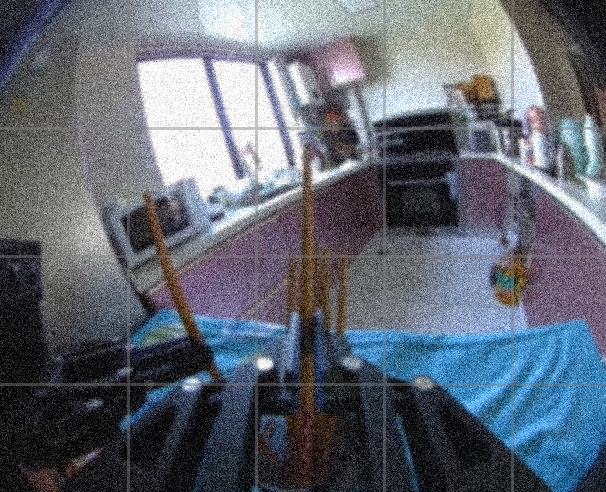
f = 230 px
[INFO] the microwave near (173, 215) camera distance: 86 centimeters.
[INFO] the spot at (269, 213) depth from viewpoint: 110 centimeters.
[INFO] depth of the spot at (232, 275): 94 centimeters.
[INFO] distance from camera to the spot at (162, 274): 70 centimeters.
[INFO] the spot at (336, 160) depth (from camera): 253 centimeters.
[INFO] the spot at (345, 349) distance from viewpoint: 9 centimeters.
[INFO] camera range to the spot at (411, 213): 211 centimeters.
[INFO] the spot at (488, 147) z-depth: 144 centimeters.
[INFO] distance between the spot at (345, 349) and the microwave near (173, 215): 99 centimeters.
